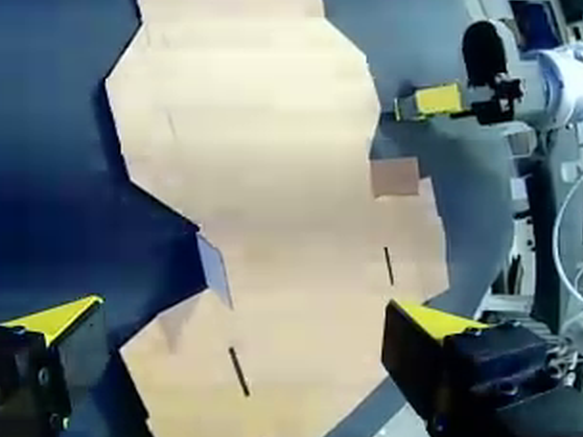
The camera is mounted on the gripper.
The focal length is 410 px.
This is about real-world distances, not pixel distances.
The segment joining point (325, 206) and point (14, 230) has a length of 9.0 in.
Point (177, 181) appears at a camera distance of 9.3 in.
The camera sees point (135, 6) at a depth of 8.5 in.
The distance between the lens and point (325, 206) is 12.9 in.
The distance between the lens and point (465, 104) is 14.4 in.
